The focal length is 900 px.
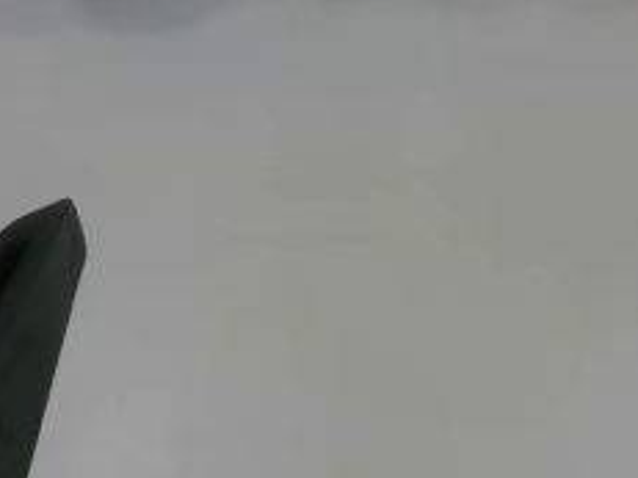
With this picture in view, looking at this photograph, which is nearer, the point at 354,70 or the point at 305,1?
the point at 354,70

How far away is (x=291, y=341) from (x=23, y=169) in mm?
148

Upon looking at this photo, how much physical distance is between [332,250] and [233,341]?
0.056 meters

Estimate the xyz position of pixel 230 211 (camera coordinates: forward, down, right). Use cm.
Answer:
(34.9, -1.1, -3.4)

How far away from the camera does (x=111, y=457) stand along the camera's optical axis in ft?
0.874

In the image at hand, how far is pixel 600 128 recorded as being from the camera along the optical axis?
387 millimetres

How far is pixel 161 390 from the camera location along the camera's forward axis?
0.284 metres

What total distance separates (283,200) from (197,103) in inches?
3.20

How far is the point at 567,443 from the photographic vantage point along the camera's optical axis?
0.265 metres

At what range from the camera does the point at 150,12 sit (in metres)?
0.473

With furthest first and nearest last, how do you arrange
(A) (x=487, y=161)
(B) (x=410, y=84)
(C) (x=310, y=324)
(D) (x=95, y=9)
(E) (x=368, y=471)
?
(D) (x=95, y=9) → (B) (x=410, y=84) → (A) (x=487, y=161) → (C) (x=310, y=324) → (E) (x=368, y=471)

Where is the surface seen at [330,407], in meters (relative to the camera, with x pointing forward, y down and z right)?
(0.277, 0.053, 0.004)

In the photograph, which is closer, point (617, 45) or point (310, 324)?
point (310, 324)

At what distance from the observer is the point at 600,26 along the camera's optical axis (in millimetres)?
455

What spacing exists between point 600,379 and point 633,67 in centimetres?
20.0

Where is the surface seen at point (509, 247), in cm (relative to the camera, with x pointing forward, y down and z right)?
(33.0, 0.3, 7.1)

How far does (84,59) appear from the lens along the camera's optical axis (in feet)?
1.441

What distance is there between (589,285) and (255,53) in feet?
0.682

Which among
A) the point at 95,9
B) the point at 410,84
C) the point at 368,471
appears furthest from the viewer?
the point at 95,9

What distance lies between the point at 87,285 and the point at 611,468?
0.614ft

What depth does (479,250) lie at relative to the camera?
0.331 m

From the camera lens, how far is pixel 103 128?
0.394m

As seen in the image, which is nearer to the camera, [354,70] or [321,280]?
[321,280]
